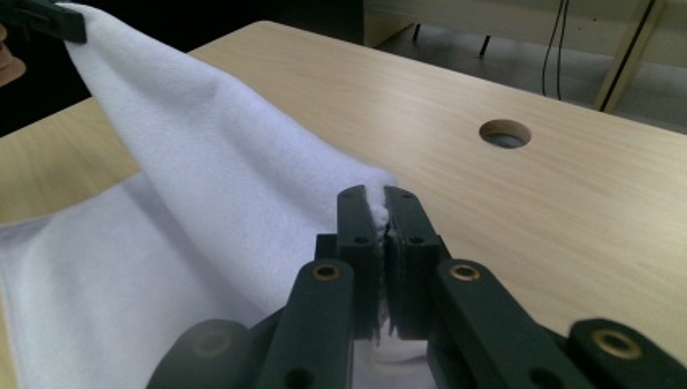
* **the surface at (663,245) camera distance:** 25.1 centimetres
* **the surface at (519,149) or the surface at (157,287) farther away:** The surface at (519,149)
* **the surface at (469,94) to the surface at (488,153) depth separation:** 7.4 centimetres
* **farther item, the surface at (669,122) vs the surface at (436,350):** The surface at (669,122)
